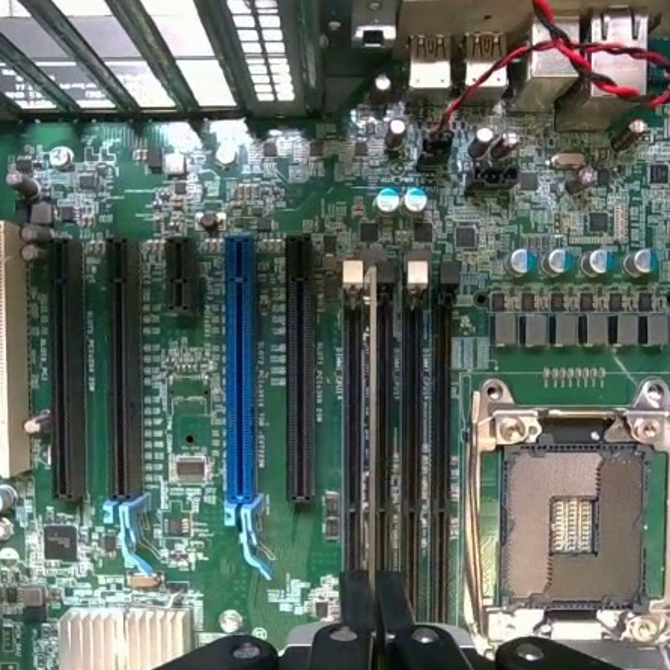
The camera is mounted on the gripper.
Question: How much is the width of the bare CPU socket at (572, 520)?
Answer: 0.048 m or so.

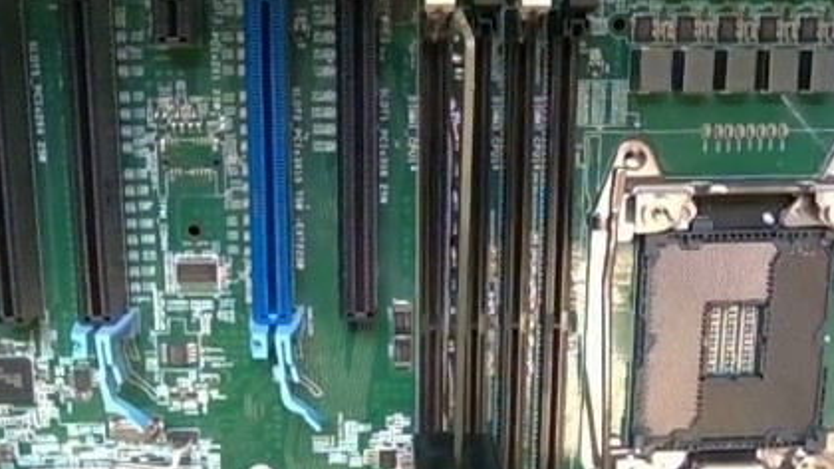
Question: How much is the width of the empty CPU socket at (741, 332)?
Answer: 0.049 m or so.

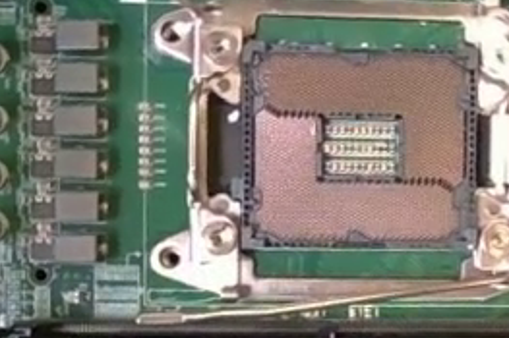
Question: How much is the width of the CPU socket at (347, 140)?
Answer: 0.058 m or so.

